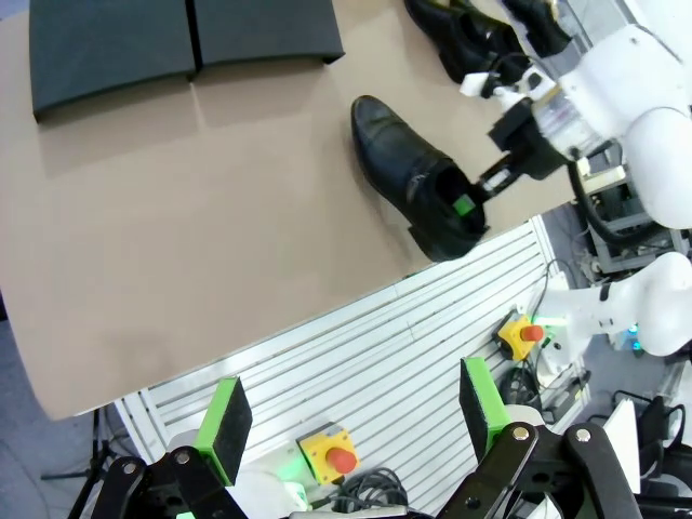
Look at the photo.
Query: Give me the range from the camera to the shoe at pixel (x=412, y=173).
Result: Maybe 499 mm.
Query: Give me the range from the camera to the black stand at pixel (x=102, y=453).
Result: Maybe 1013 mm.
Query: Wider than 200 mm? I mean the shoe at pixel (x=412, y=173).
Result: no
